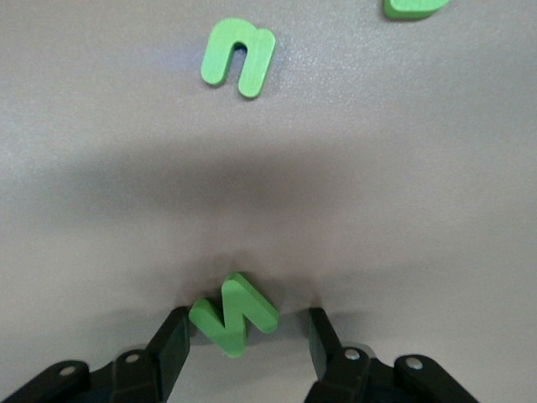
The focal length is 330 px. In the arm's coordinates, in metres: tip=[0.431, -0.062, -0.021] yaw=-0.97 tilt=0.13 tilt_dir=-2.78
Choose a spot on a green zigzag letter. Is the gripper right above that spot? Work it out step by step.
Green zigzag letter: at (243, 301)
Where the gripper would land: (248, 321)
Offset right in the image ≈ -0.001 m
Offset up in the image ≈ 0.022 m
Image right, in the arm's axes = (cos(yaw), sin(yaw)) = (cos(-0.97), sin(-0.97)) = (0.565, -0.825)
Image up, in the arm's axes = (-sin(yaw), cos(yaw)) = (0.825, 0.565)
Move = offset right · image right + offset up · image up = -0.001 · (0.565, -0.825) + 0.022 · (0.825, 0.565) = (0.018, 0.013) m
New position = tip + move = (0.431, -0.062) + (0.018, 0.013) = (0.449, -0.049) m
Length of the move = √(0.018² + 0.013²) = 0.022 m
Lined up (within 0.02 m)? 0.022 ≥ 0.02, so no
